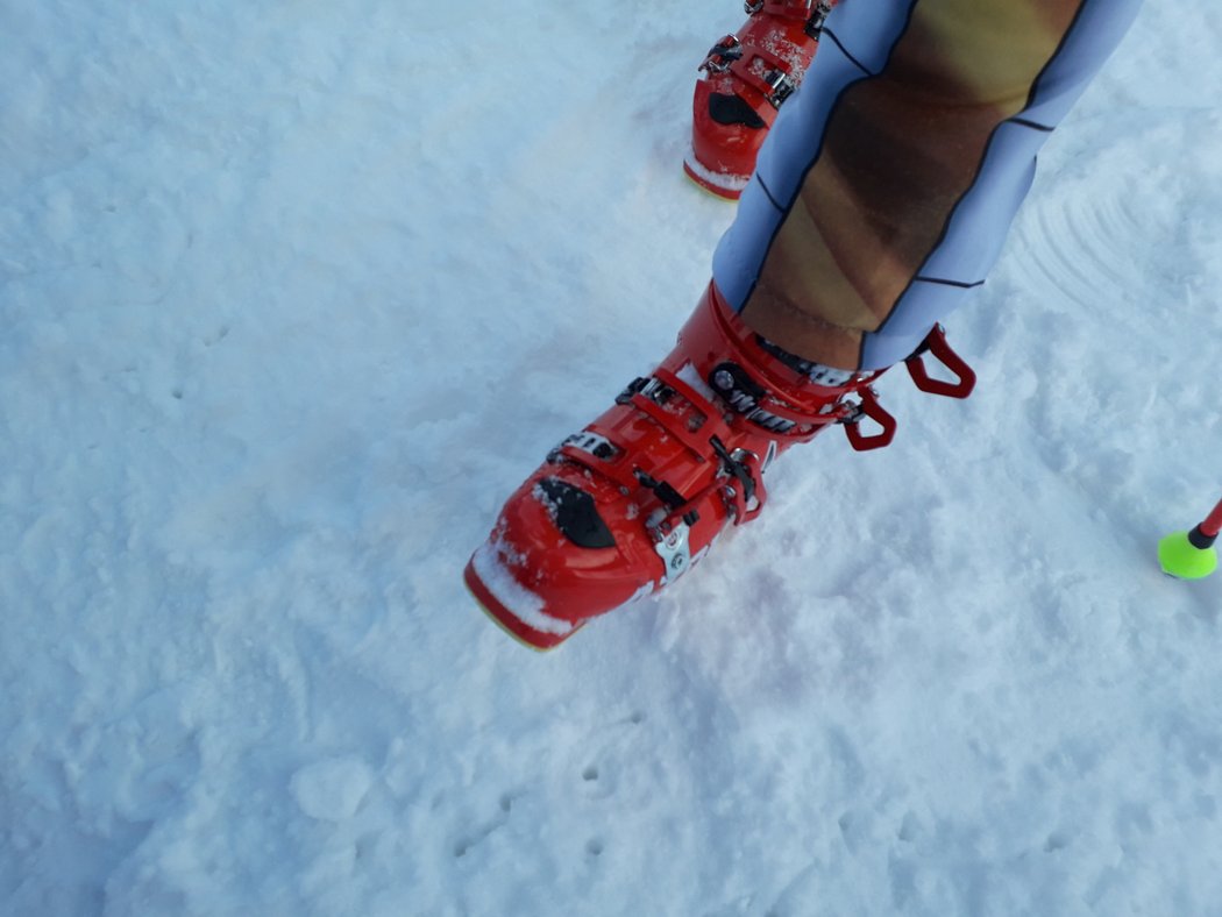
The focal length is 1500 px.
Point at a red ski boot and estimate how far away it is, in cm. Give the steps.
Pixel: (666, 473)
Edges: (480, 601), (937, 329)
Size in the image = √((937 − 480)² + (601 − 329)²) = 532 px
Physical size ≈ 33.8 cm
Depth = focal length × physical size / size in the image = 1500 × 33.8 / 532 = 95.3 cm
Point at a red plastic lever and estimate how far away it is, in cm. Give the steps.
Pixel: (946, 361)
Edges: (922, 345), (966, 396)
Size in the image = √((966 − 922)² + (396 − 345)²) = 67 px
Physical size ≈ 4.4 cm
Depth = focal length × physical size / size in the image = 1500 × 4.4 / 67 = 98.5 cm
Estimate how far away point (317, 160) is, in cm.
120.2
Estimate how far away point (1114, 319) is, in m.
1.173
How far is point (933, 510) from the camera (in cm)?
105.6
